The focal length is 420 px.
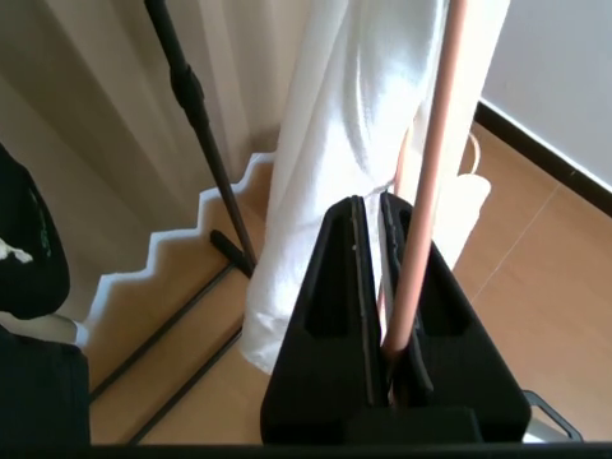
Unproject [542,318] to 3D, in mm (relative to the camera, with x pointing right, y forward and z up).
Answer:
(707, 1182, -265)

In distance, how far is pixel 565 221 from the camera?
4.279ft

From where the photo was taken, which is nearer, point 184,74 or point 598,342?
point 184,74

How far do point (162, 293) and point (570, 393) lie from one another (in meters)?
1.206

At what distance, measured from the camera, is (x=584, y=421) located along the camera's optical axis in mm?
1054

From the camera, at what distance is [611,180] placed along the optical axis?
122.1cm

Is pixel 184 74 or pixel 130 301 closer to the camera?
pixel 184 74

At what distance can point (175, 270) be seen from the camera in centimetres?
130.4

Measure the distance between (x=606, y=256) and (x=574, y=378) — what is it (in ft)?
1.353

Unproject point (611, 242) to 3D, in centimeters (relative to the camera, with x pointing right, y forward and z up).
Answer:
(99.0, 126.0, -4.3)

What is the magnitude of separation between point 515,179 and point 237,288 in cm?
100.3

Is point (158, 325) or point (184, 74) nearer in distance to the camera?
point (184, 74)

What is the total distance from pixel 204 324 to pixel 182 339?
0.071 meters

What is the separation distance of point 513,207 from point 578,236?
0.223 meters

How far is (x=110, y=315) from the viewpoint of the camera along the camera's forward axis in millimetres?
1253

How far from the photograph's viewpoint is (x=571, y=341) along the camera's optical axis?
114.7cm

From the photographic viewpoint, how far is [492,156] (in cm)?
143.3

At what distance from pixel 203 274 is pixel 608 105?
1276mm

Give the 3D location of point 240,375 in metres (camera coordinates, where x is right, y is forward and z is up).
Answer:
(-0.179, 1.163, -0.404)

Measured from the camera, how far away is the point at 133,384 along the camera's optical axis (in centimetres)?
116.5

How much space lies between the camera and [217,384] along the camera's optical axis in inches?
45.47
